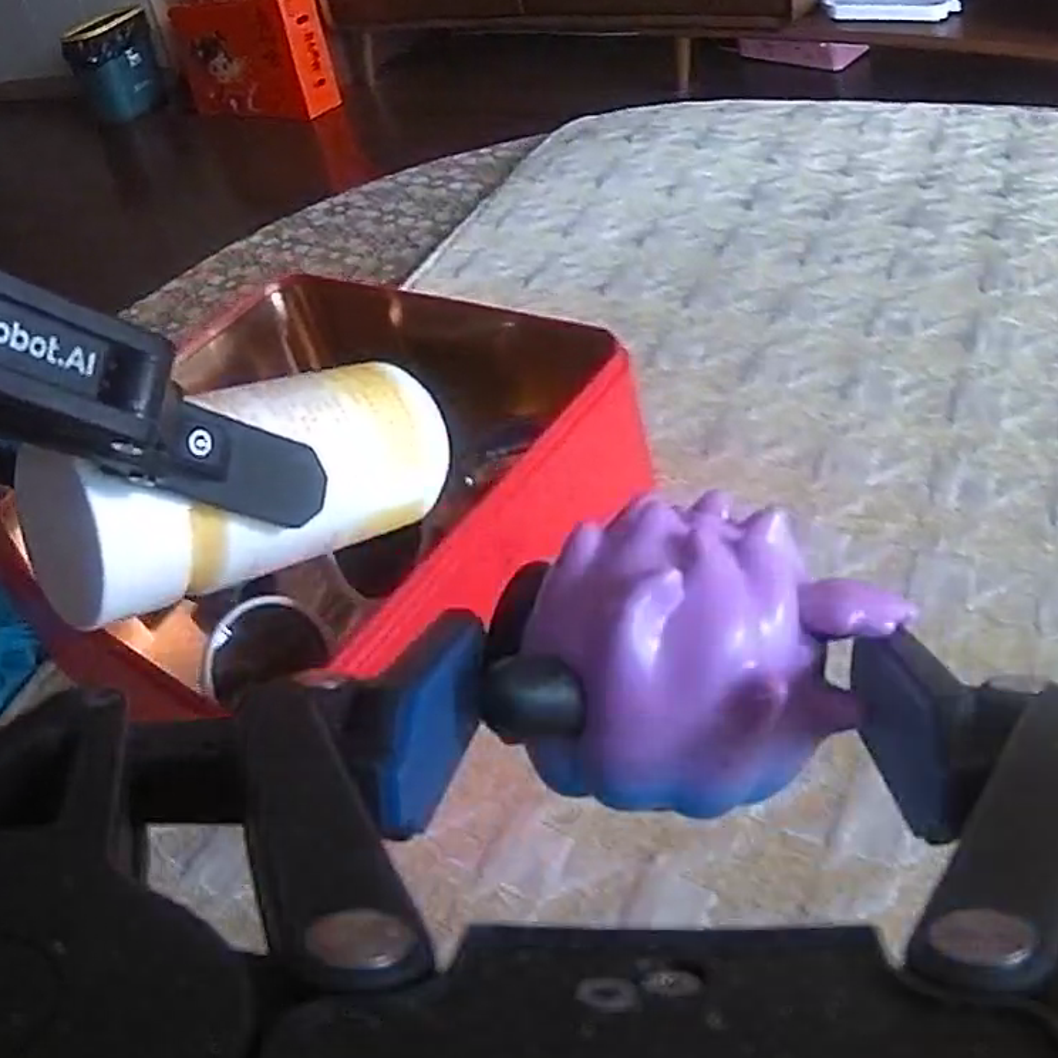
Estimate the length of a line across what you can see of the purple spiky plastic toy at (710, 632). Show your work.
Physical size ~ 4.3 cm
Edge pixels: (619, 808), (775, 508)
Size in pixels = sqrt((775 - 619)**2 + (808 - 508)**2) = 338 px
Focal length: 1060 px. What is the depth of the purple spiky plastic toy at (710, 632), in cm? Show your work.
Distance from the camera = focal length * physical size / size in pixels = 1060 * 4.3 / 338 = 13.5 cm
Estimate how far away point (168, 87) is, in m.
2.644
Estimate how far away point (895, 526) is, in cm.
35.1
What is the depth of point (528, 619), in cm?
13.4
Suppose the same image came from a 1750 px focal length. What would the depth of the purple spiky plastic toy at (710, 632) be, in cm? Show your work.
Distance from the camera = focal length * physical size / size in pixels = 1750 * 4.3 / 338 = 22.3 cm
